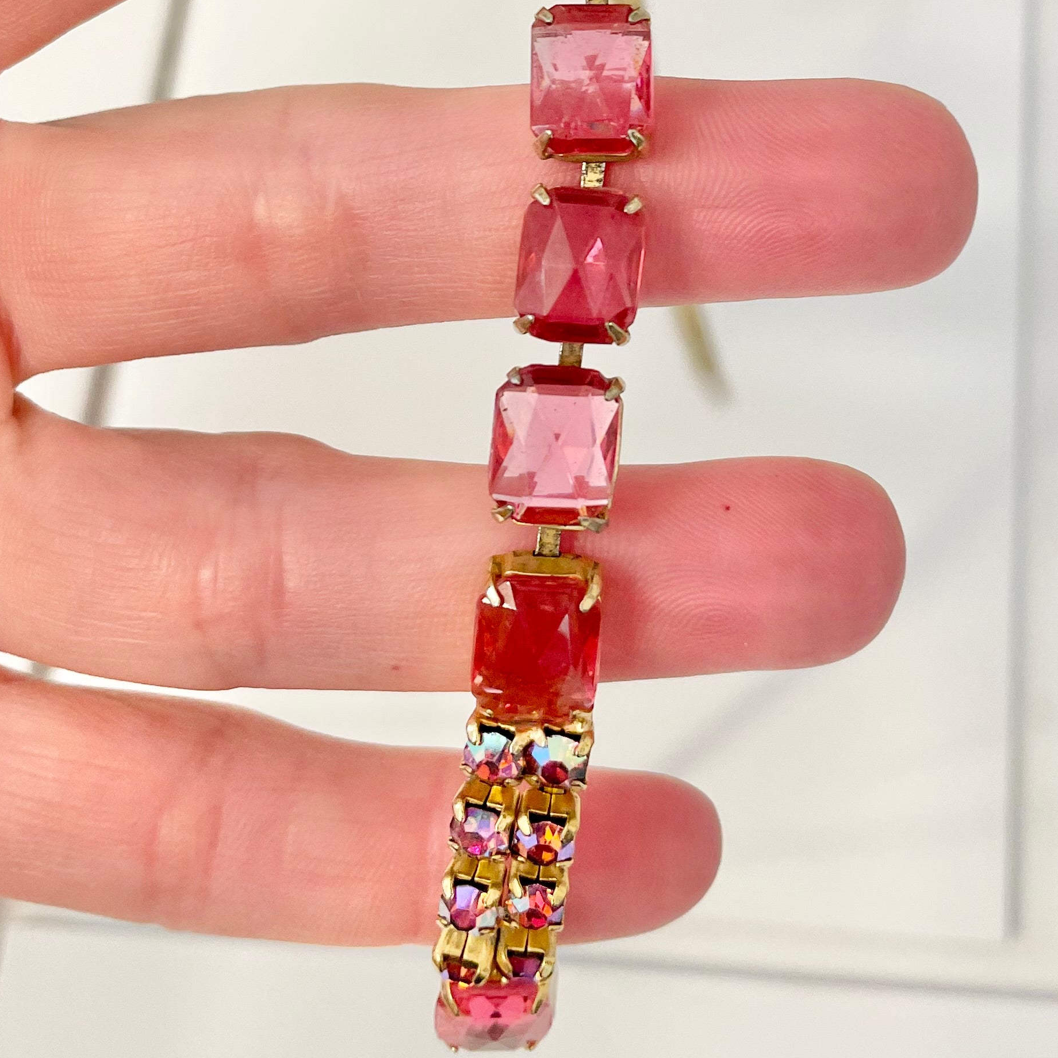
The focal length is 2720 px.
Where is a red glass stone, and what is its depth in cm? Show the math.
Location: (555, 442)
Edges: (541, 521), (568, 365)
Span in the image = √((568 − 541)² + (521 − 365)²) = 158 px
Real span ≈ 1.1 cm
Depth = focal length × real span / span in the image = 2720 × 1.1 / 158 = 18.9 cm
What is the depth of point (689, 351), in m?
0.23
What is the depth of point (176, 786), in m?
0.19
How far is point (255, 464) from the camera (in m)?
0.20
